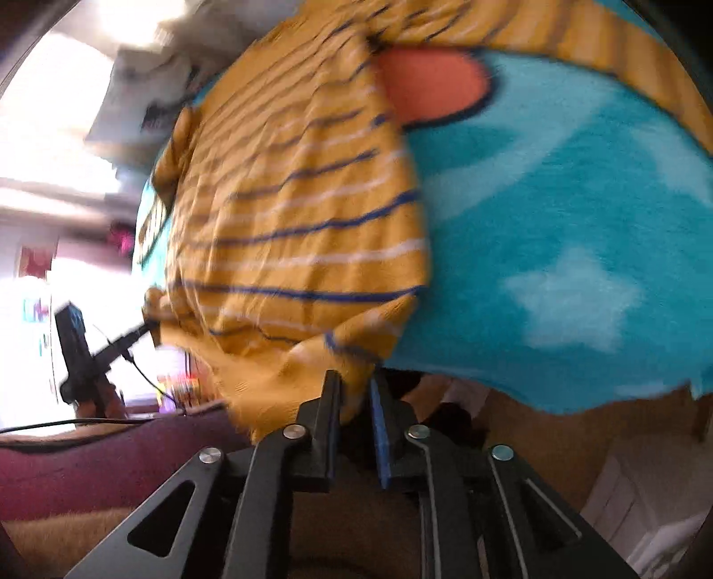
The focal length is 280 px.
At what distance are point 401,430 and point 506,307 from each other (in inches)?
2.72

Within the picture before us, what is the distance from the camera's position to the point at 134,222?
1085 mm

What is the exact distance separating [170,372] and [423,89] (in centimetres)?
239.1

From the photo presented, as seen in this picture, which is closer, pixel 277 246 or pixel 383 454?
pixel 383 454

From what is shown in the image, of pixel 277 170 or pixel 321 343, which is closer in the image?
pixel 321 343

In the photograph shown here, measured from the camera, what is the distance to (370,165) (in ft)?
0.424

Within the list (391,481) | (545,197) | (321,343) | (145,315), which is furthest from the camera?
(145,315)

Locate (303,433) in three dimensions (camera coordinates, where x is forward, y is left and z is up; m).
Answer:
(0.074, 0.015, -0.038)

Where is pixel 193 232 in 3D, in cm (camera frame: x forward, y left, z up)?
(25.3, 17.2, 7.9)

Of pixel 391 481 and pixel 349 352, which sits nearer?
pixel 391 481

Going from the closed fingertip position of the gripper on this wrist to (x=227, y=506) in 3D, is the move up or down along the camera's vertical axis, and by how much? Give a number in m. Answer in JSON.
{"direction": "down", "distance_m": 0.020}

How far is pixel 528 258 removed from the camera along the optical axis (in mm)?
98

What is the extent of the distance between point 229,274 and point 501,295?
18.8 cm

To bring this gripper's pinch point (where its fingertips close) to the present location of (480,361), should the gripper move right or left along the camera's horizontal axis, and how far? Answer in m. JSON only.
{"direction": "right", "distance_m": 0.060}

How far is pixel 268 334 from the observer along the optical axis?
0.557 feet

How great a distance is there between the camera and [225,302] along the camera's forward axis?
0.655 feet

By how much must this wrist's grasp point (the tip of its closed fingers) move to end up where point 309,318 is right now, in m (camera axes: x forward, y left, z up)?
(0.017, 0.025, 0.030)

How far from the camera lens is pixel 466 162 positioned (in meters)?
0.109

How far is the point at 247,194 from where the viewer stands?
0.191 m

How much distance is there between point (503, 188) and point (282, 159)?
5.78 inches

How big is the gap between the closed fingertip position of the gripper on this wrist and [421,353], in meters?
0.037

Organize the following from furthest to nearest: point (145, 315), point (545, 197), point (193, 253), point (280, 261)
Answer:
1. point (145, 315)
2. point (193, 253)
3. point (280, 261)
4. point (545, 197)

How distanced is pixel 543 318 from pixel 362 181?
0.109 metres

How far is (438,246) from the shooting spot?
0.120m

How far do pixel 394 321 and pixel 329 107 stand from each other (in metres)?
0.143

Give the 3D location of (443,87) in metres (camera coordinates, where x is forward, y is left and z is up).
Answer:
(0.110, -0.050, 0.121)

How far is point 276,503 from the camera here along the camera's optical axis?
49mm
